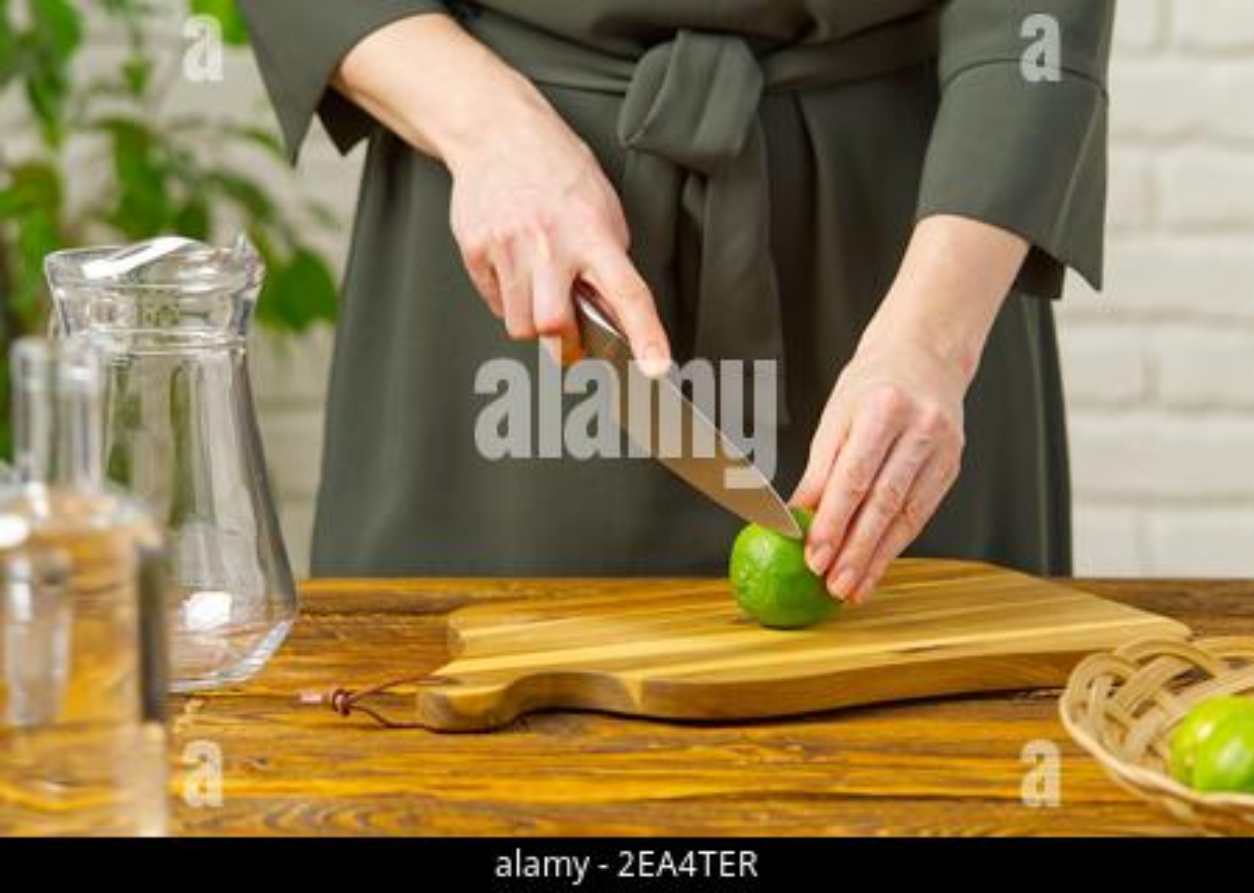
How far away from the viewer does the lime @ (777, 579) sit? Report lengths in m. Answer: I'd estimate 1.832m.
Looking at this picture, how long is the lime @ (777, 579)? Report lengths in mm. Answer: close to 59mm
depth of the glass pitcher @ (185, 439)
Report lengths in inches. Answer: 68.0in from the camera.
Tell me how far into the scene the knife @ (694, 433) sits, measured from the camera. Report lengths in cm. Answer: The knife @ (694, 433) sits about 185.3cm away.
